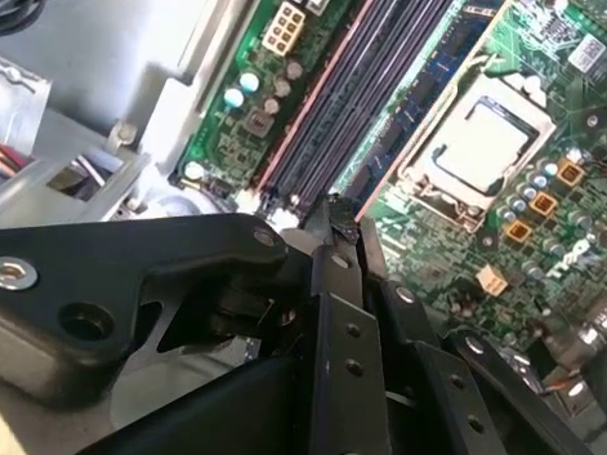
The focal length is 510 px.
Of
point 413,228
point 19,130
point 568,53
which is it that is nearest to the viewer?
point 19,130

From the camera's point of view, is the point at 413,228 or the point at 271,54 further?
the point at 413,228

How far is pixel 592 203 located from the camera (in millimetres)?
255

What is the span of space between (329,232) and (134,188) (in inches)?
6.00

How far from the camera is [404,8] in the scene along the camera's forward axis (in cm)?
21.1

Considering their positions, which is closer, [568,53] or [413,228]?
[568,53]

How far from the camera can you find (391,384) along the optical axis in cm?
9.9

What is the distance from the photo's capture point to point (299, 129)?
229mm

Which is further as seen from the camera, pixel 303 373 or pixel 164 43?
pixel 164 43

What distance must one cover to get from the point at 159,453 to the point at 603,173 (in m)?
0.256

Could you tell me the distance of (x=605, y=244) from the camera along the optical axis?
262mm

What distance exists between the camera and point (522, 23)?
0.218 metres

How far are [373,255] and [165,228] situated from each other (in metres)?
0.063

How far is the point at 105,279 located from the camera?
78mm

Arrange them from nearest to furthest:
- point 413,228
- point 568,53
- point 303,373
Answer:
point 303,373 < point 568,53 < point 413,228

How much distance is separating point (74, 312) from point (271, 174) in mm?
172

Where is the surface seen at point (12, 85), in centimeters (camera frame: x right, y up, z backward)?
(-10.6, 5.1, -19.2)

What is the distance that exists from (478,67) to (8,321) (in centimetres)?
21.4

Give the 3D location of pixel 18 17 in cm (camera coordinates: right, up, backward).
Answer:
(-11.4, 8.4, -21.2)

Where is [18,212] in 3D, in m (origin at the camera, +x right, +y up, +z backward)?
(-0.097, 0.005, -0.176)

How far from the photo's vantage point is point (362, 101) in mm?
229

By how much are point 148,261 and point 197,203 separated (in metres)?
0.186

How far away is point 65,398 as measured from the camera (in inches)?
2.59
